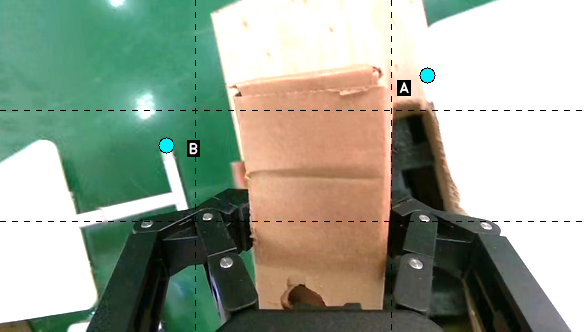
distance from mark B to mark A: 138.5 cm
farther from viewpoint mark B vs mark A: Mark B
